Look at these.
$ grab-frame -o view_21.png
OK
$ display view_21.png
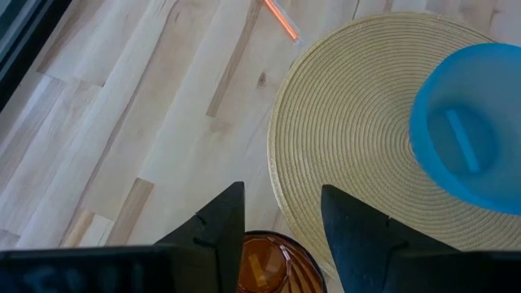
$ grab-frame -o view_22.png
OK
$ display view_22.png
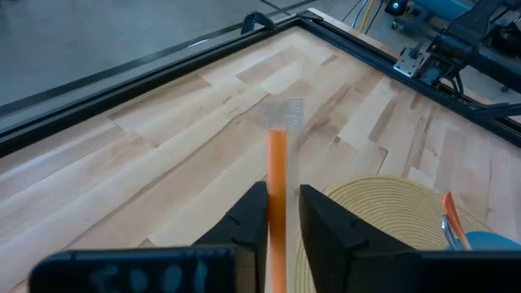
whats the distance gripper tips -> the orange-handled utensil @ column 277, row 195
Around 15mm
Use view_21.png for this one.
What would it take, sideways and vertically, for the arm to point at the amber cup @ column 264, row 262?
8mm left, 149mm down
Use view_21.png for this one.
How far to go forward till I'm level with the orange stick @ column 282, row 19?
Around 284mm
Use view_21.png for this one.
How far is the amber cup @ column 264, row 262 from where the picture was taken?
Around 273mm
